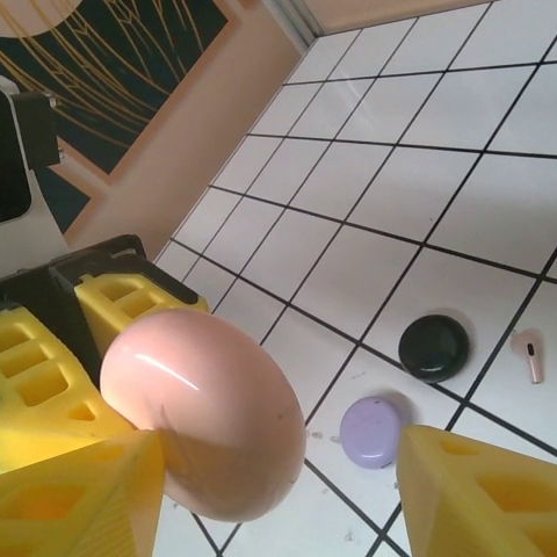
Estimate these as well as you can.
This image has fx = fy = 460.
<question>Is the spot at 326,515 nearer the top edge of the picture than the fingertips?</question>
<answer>no</answer>
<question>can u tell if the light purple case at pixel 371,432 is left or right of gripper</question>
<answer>right</answer>
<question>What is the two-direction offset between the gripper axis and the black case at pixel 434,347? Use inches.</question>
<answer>right by 4.3in and down by 4.2in</answer>
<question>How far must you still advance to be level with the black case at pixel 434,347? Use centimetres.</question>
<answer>approximately 19.4cm</answer>
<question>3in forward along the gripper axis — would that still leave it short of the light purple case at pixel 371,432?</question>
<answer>yes</answer>
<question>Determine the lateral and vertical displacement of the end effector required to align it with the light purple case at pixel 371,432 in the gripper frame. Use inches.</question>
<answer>right by 2.6in and down by 6.2in</answer>
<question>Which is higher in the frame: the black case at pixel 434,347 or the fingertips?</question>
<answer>the black case at pixel 434,347</answer>
